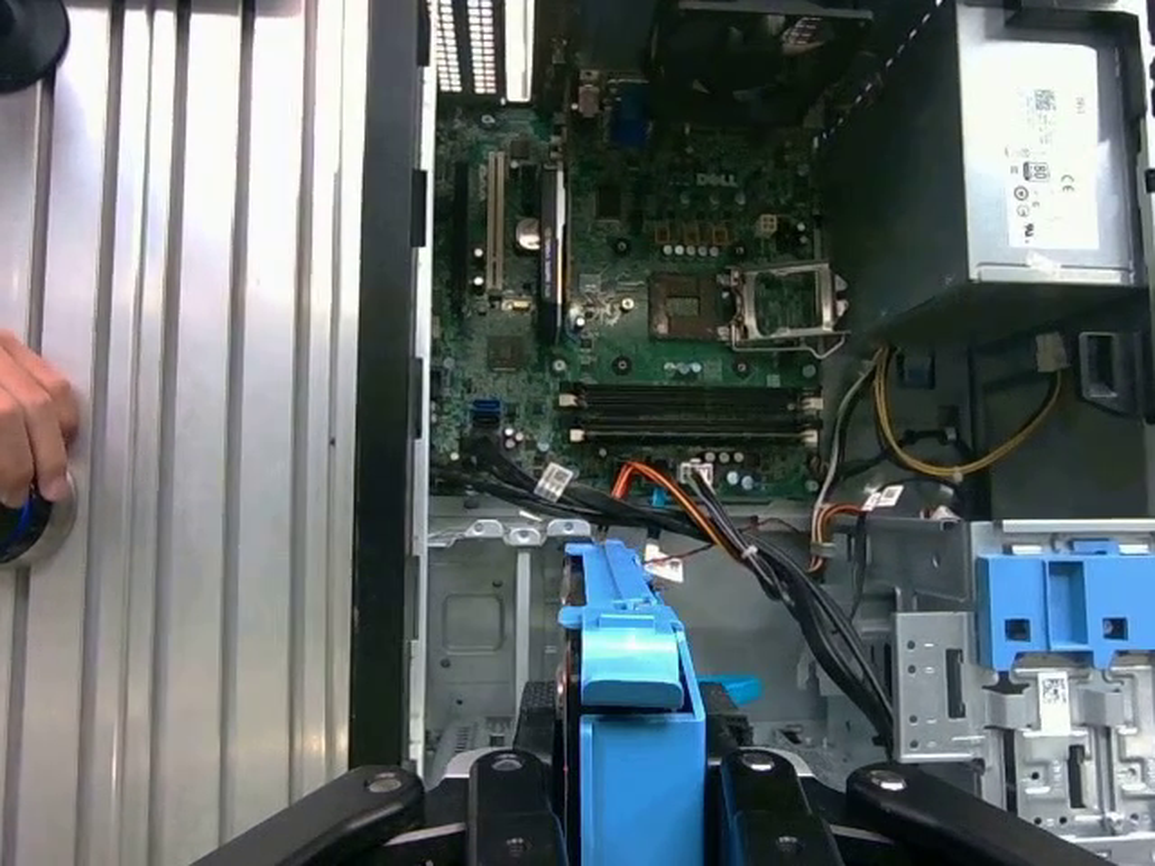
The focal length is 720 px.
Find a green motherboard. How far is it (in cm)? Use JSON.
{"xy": [643, 361], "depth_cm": 43.9}
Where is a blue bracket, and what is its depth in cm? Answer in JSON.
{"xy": [1080, 603], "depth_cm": 28.8}
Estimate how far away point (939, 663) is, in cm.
29.0
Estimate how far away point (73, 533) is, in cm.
42.2
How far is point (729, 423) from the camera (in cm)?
43.0
